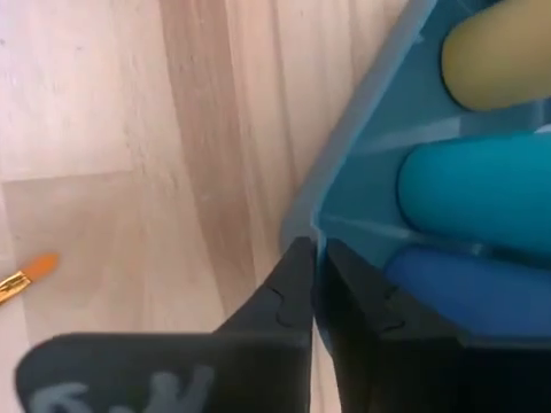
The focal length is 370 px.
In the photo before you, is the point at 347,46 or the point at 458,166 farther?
the point at 347,46

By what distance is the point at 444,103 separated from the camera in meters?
0.193

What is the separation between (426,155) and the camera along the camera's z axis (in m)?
0.172

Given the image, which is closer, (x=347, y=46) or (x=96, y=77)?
(x=96, y=77)

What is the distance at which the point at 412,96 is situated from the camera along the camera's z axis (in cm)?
18.7

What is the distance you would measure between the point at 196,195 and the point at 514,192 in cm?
12.3

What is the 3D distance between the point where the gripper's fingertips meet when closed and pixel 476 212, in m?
0.076

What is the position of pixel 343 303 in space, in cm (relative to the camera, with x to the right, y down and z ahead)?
(1.4, 2.0, 7.6)

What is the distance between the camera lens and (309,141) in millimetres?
177

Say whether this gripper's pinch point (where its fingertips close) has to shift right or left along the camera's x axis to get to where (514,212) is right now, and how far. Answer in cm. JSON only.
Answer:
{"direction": "right", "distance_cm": 7.0}

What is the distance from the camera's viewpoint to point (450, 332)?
57 mm

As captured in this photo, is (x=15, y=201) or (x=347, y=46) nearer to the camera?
(x=15, y=201)

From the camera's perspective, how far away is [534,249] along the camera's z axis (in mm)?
128

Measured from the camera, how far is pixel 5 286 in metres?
0.140

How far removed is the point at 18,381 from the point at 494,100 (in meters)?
0.210

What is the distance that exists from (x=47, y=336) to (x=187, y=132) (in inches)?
3.91

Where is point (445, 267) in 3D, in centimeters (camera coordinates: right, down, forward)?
(7.2, 2.6, 15.4)

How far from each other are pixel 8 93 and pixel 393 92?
164mm

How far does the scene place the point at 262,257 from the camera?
0.570ft

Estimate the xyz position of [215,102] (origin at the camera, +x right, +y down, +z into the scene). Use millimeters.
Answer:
(-26, -45, 163)

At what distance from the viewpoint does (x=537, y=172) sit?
12.0cm

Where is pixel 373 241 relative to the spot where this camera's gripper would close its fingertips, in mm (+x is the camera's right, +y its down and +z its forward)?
(34, -2, 73)

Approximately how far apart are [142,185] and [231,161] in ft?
0.127

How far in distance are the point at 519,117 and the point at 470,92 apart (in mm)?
49

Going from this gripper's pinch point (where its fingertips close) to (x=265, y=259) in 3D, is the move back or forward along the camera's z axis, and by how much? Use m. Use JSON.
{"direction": "forward", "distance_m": 0.066}
